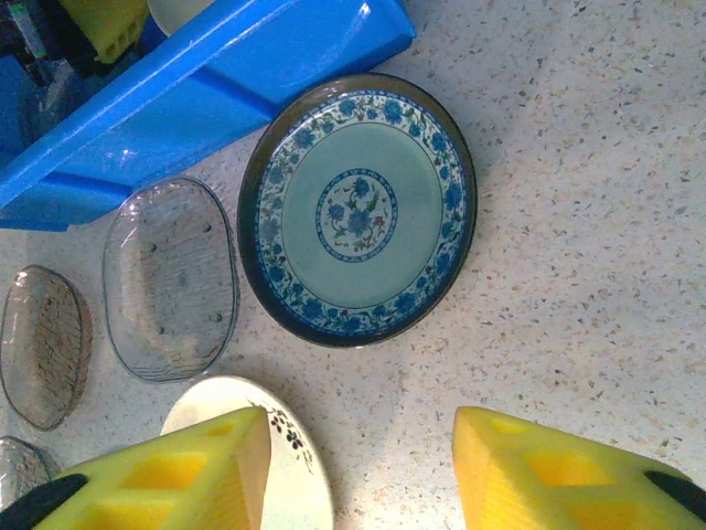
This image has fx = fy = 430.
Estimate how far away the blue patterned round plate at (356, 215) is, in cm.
23.4
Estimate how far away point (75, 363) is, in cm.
39.3
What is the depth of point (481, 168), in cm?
21.8
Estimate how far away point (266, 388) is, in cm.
28.2
